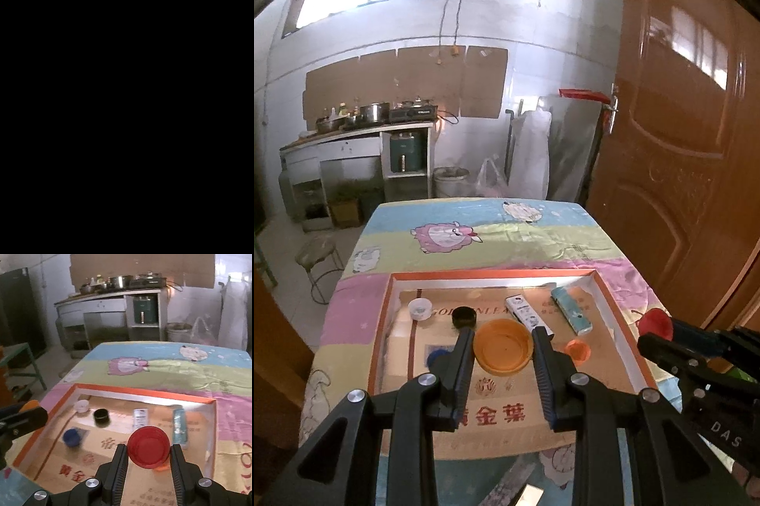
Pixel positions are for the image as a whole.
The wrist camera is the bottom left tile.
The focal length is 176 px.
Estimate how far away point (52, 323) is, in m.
2.23
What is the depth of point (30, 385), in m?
1.42
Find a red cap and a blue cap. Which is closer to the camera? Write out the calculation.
Red cap: pixel (148, 447), depth ≈ 11.7 cm
Blue cap: pixel (71, 436), depth ≈ 26.8 cm
Compare the depths: 11.7 < 26.8
Closer to the camera: red cap
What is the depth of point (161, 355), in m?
0.50
